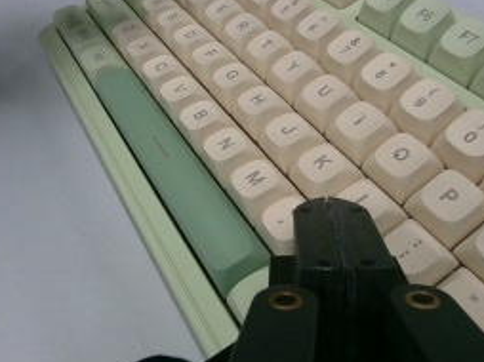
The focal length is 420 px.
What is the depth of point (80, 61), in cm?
18.5
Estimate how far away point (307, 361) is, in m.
0.055
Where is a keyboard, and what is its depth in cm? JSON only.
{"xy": [269, 94], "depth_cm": 14.8}
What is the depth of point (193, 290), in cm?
11.7
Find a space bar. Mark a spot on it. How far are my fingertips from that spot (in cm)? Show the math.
Where the fingertips would meet: pixel (323, 229), depth ≈ 11.2 cm
Space bar: pixel (227, 248), depth ≈ 11.8 cm
Forward = object depth - fingertip depth = 11.8 - 11.2 = 0.6 cm
Right of the fingertips ≈ -2.7 cm
Down from the fingertips ≈ 0.6 cm
Straight-line distance = sqrt(forward^2 + right^2 + down^2) = sqrt(0.6^2 + (-2.7)^2 + 0.6^2) = 2.8 cm
